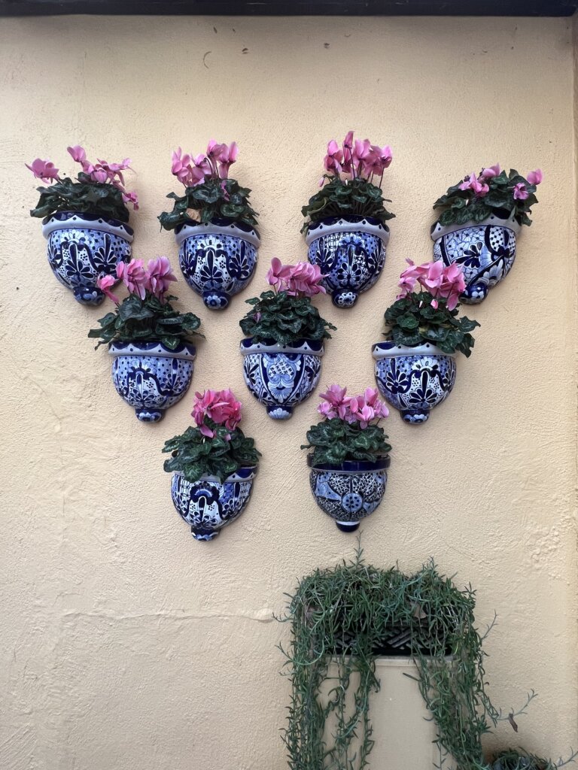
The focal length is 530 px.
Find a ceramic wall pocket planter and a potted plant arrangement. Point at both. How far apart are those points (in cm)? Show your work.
Ceramic wall pocket planter: pixel (86, 251), depth ≈ 138.6 cm
Potted plant arrangement: pixel (349, 219), depth ≈ 136.7 cm
Offset across the image ≈ 68.9 cm
Depth offset = 138.6 - 136.7 = 1.9 cm
Straight-line distance = √(offset across the image² + depth offset²) = √(68.9² + 1.9²) = 68.9 cm
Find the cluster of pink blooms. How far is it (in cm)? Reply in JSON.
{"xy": [90, 170], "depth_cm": 139.3}
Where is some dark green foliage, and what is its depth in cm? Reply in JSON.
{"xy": [147, 322], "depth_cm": 136.1}
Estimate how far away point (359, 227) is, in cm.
136.7
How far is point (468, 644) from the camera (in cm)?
124.1
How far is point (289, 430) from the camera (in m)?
1.433
